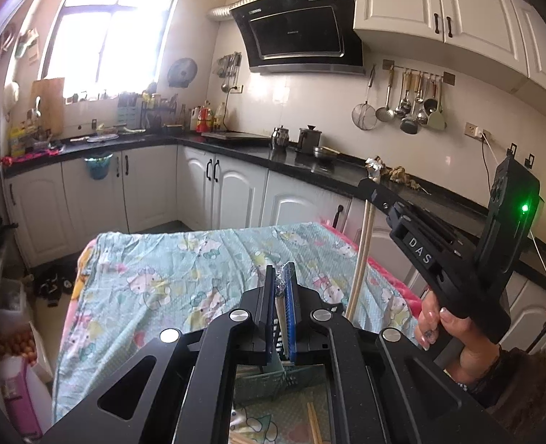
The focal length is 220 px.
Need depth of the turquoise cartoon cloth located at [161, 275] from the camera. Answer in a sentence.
It's about 44.0 cm away.
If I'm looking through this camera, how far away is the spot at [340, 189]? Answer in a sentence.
The depth is 76.0 cm.
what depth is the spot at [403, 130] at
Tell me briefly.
Roughly 100.2 cm.
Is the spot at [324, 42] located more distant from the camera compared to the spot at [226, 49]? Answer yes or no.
No
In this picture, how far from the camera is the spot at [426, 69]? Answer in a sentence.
I'd say 78.7 cm.
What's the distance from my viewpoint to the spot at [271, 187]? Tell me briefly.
97.8 cm.
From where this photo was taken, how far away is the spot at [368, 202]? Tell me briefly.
Looks like 20.1 cm.
